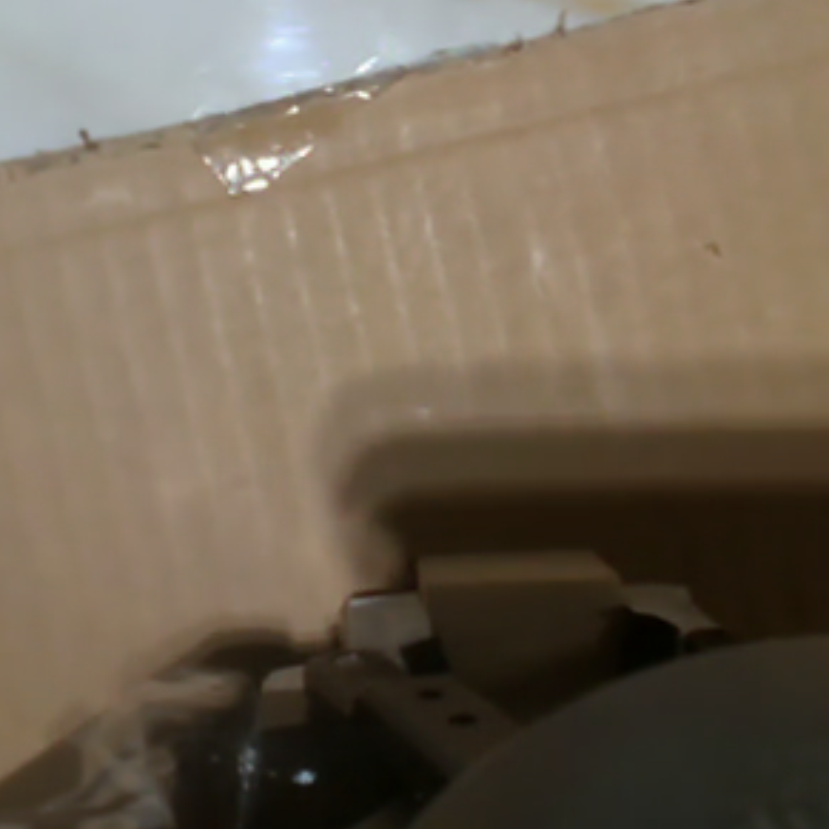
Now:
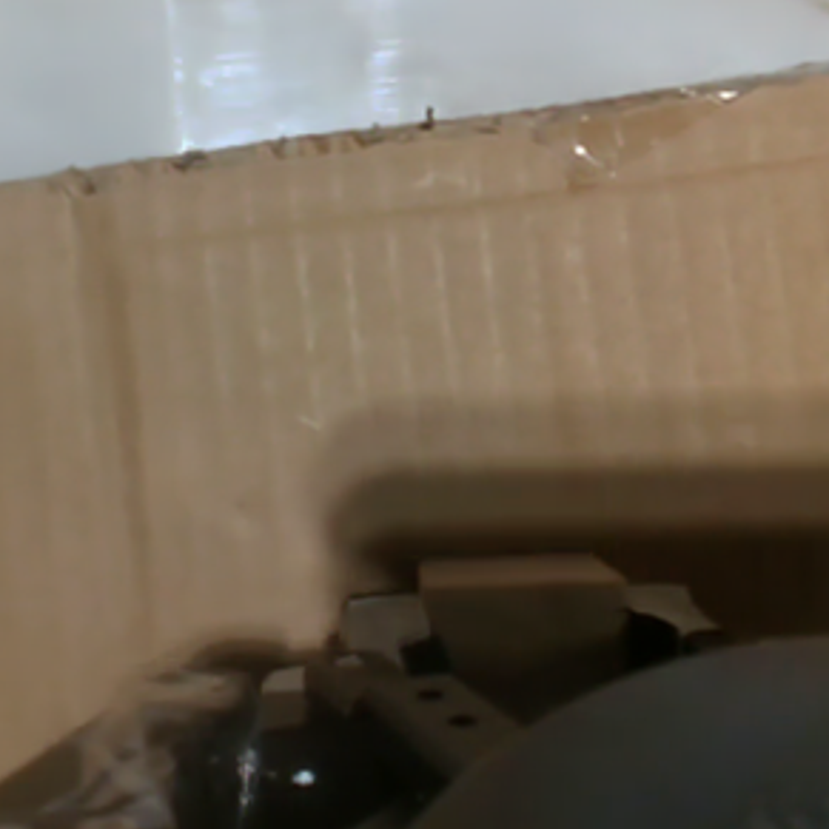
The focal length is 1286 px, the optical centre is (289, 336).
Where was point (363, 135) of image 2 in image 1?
[27, 162]
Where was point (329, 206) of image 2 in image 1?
[0, 236]
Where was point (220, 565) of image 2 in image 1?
out of view
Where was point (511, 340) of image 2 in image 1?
[193, 349]
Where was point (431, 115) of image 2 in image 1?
[87, 136]
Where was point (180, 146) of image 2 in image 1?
out of view
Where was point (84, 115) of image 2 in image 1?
out of view
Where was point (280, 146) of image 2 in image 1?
out of view
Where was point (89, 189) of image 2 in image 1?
out of view
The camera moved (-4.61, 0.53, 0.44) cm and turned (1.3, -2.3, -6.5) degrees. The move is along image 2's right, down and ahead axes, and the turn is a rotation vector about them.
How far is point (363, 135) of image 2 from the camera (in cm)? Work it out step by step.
Same point in image 1: (27, 162)
Lens distortion: small
With the camera's turn undone = (27, 162) rotated by (-1.3, 2.3, 6.5) degrees = (100, 167)
Shift in x = 100 - 363 = -263 px
Pixels from centre = 100 - 289 = -189 px
Depth = (focal length * move right - pixels from centre * move ahead) / shift = (1286 * (-4.61) - (-189) * 0.44) / (-263) = (-5928.46 - (-83.16)) / (-263) = -5845.3 / (-263) = 22.2 cm
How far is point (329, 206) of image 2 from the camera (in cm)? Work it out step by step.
Same point in image 1: (0, 236)
Lens distortion: small
With the camera's turn undone = (0, 236) rotated by (-1.3, 2.3, 6.5) degrees = (65, 237)
Shift in x = 65 - 329 = -264 px
Pixels from centre = 65 - 289 = -224 px
Depth = (focal length * move right - pixels from centre * move ahead) / shift = (1286 * (-4.61) - (-224) * 0.44) / (-264) = (-5928.46 - (-98.56)) / (-264) = -5829.9 / (-264) = 22.1 cm
